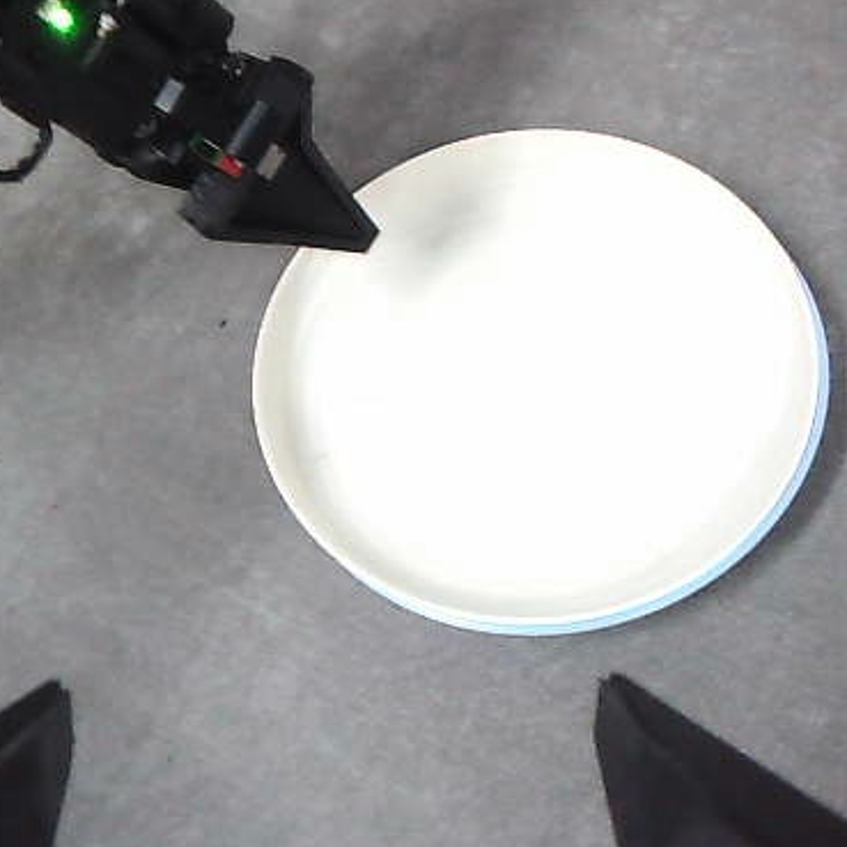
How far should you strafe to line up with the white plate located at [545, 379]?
Approximately 82 mm right.
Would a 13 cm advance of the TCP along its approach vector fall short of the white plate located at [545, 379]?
yep
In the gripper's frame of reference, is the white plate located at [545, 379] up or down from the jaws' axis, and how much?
It's 42 mm down in the gripper's frame.
